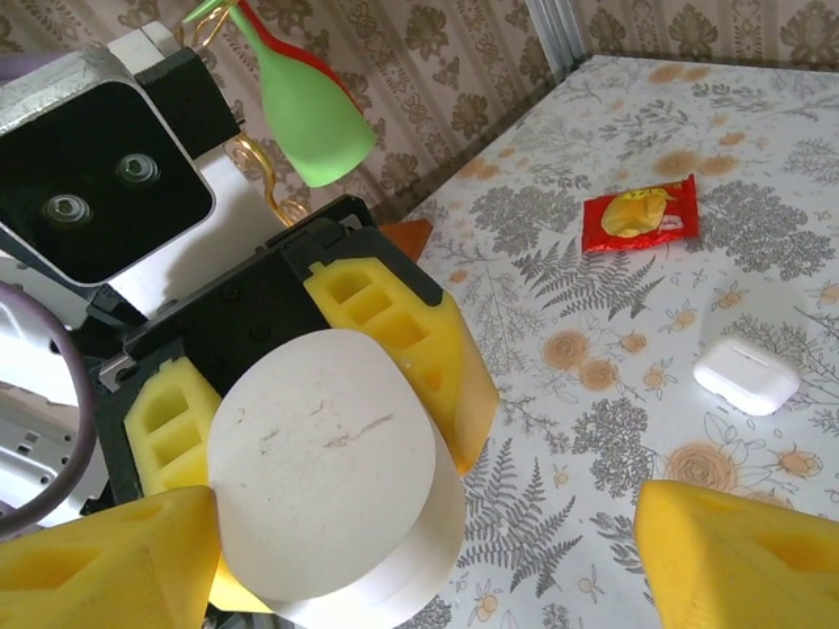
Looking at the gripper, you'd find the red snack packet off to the right in this shot.
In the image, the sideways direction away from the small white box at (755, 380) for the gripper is left.
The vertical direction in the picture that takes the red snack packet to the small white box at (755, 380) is down.
